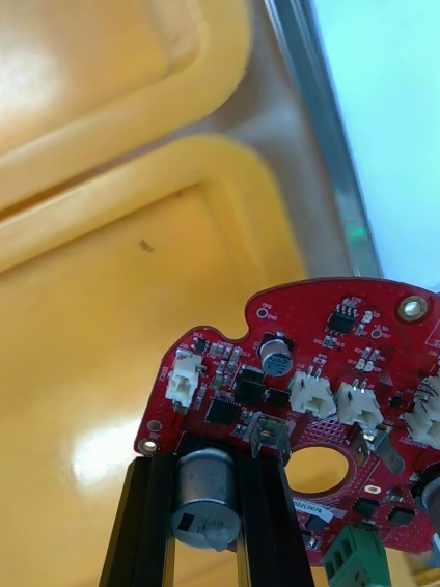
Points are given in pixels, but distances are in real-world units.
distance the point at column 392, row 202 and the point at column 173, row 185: About 137 millimeters apart.
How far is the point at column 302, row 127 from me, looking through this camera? 194 millimeters, roughly.
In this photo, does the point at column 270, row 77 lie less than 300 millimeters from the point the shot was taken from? yep
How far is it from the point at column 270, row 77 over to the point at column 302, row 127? It's about 28 millimeters.
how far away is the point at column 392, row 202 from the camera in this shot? About 216 millimeters.
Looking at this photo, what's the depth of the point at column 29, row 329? Its depth is about 210 millimeters.
